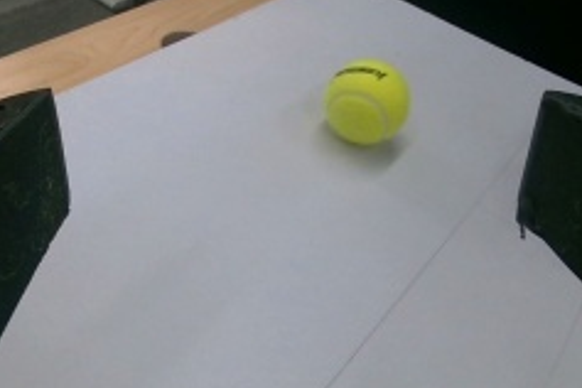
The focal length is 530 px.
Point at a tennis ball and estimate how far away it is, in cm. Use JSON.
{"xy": [367, 92], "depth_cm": 39.2}
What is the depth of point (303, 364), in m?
0.293
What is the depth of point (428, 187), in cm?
41.1
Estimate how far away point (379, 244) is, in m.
0.363
